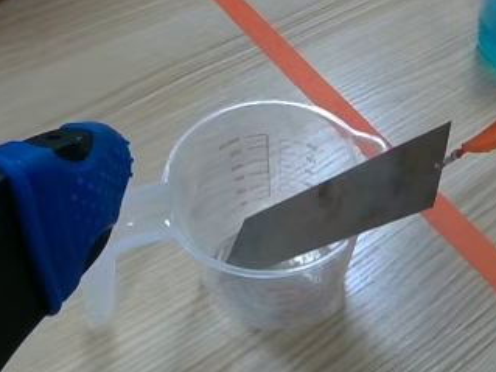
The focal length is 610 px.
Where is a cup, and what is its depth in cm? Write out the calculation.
Pixel: (251, 156)
Endpoints: (232, 317), (237, 107)
Size in the image = sqrt((237 - 232)^2 + (317 - 107)^2) = 210 px
Physical size: about 10.8 cm
Distance = focal length * physical size / size in the image = 610 * 10.8 / 210 = 31.4 cm
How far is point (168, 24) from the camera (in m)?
0.47
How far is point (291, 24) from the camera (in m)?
0.47
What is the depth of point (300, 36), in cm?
46.3
